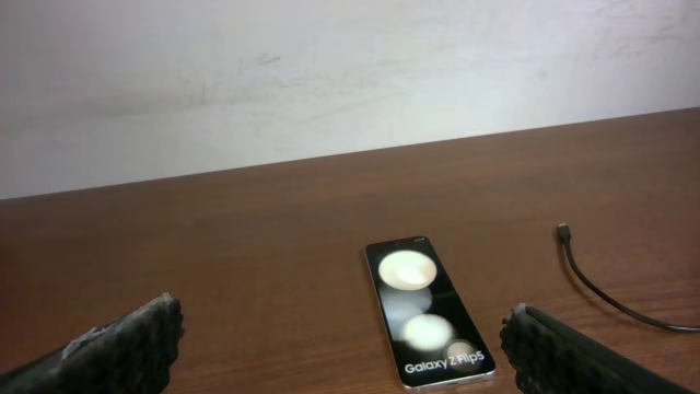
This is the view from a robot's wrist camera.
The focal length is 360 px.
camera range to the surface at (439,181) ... 51.1 centimetres
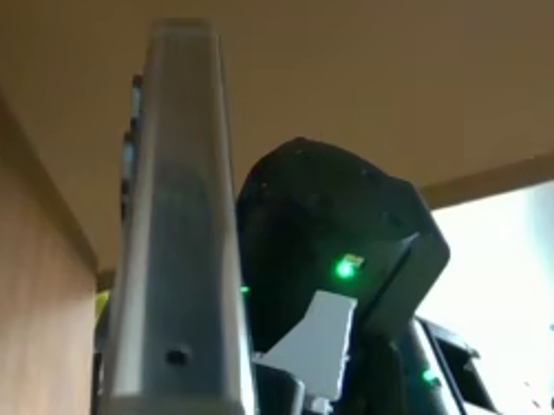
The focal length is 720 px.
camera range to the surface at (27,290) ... 68.1 centimetres
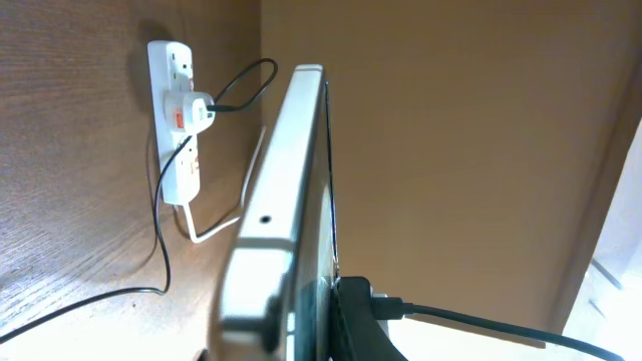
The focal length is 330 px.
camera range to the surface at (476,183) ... 73.5 centimetres
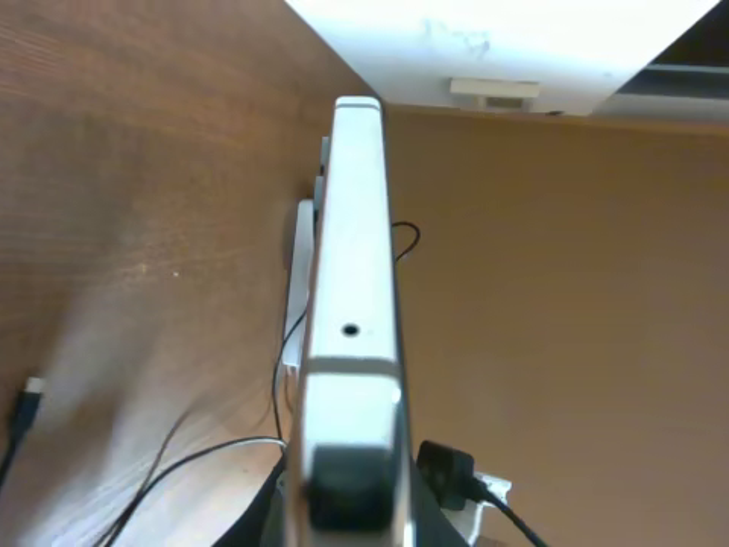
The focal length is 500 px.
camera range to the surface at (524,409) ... 92.6 centimetres
